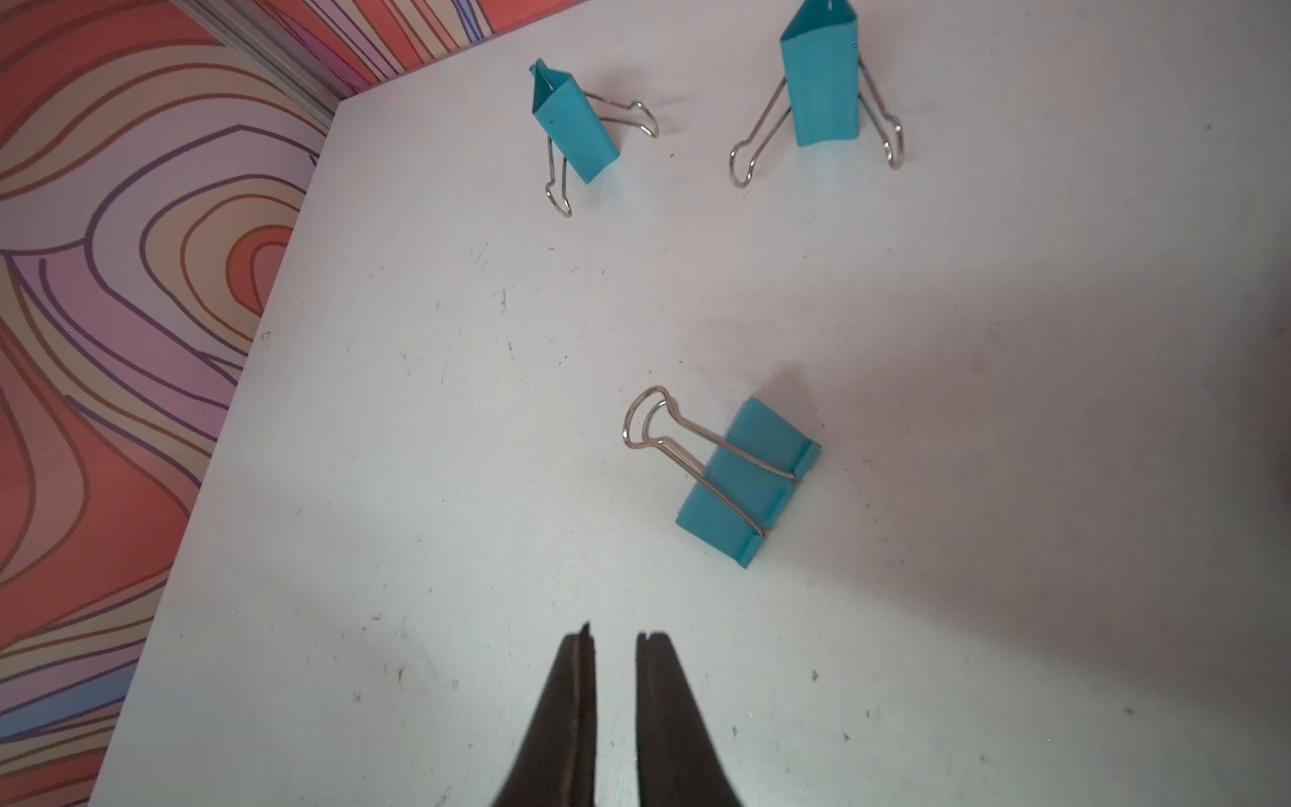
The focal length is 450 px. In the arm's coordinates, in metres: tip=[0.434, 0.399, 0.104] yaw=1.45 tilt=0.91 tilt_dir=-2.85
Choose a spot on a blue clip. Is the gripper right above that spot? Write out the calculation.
Blue clip: pixel (746, 483)
Where the gripper would land: (735, 625)
Error right in the image ~ 0.012 m
Error up in the image ~ 0.047 m
Image right, in the arm's axes = (cos(yaw), sin(yaw)) = (cos(1.45), sin(1.45)) = (0.121, 0.993)
Image up, in the arm's axes = (-sin(yaw), cos(yaw)) = (-0.993, 0.121)
Move = error right * image right + error up * image up = 0.012 * (0.121, 0.993) + 0.047 * (-0.993, 0.121) = (-0.045, 0.018) m
Goal = tip + move = (0.434, 0.399) + (-0.045, 0.018) = (0.389, 0.417) m
Length of the move = sqrt((-0.045)**2 + 0.018**2) = 0.048 m
Lined up (within 0.02 m)? 0.048 >= 0.02, so no
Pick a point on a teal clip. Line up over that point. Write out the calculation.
Teal clip: pixel (567, 116)
Where the gripper would land: (735, 625)
Error right in the image ~ -0.060 m
Error up in the image ~ 0.228 m
Image right, in the arm's axes = (cos(yaw), sin(yaw)) = (cos(1.45), sin(1.45)) = (0.121, 0.993)
Image up, in the arm's axes = (-sin(yaw), cos(yaw)) = (-0.993, 0.121)
Move = error right * image right + error up * image up = -0.060 * (0.121, 0.993) + 0.228 * (-0.993, 0.121) = (-0.234, -0.032) m
Goal = tip + move = (0.434, 0.399) + (-0.234, -0.032) = (0.200, 0.367) m
Length of the move = sqrt((-0.234)**2 + (-0.032)**2) = 0.236 m
Already lined up (within 0.02 m)? 0.236 >= 0.02, so no
